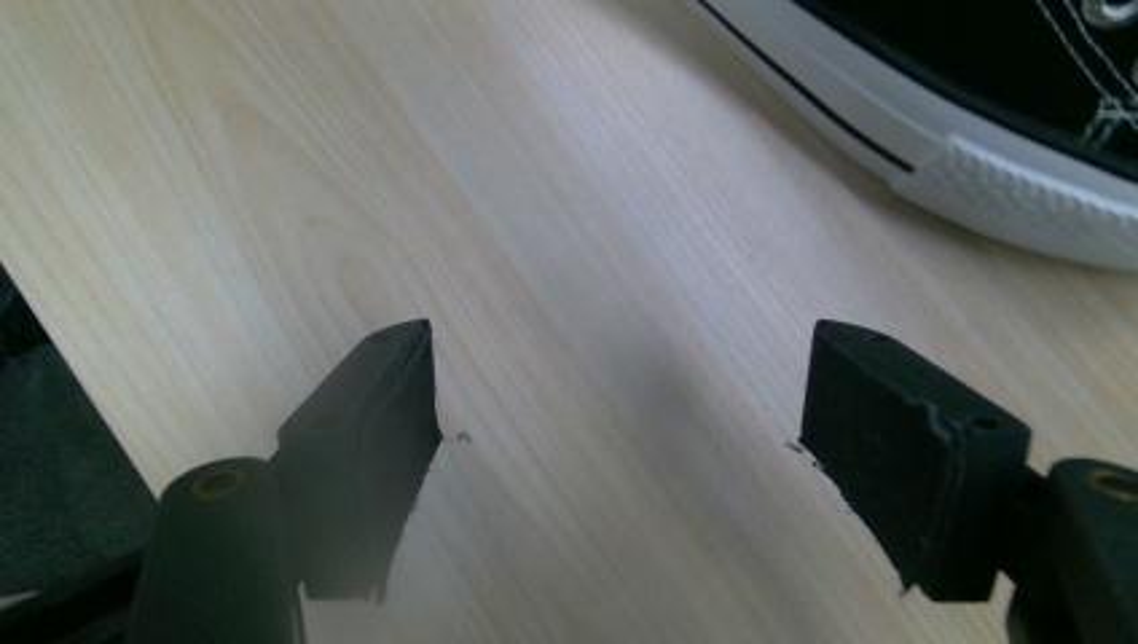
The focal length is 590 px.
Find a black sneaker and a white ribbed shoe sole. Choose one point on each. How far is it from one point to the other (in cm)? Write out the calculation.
Black sneaker: at (970, 92), depth ≈ 11.8 cm
White ribbed shoe sole: at (962, 167), depth ≈ 12.5 cm
Gap across the image ≈ 1.4 cm
Depth gap = 12.5 − 11.8 = 0.7 cm
Total distance = √(gap across the image² + depth gap²) = √(1.4² + 0.7²) = 1.6 cm
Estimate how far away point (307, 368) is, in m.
0.147
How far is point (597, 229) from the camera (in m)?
0.148
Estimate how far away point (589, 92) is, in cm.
14.9
